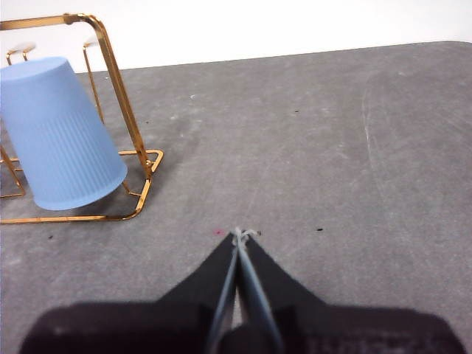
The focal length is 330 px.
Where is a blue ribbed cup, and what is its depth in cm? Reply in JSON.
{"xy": [72, 165], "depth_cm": 26.5}
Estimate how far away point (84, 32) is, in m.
0.70
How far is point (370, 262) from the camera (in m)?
0.26
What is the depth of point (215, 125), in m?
0.47
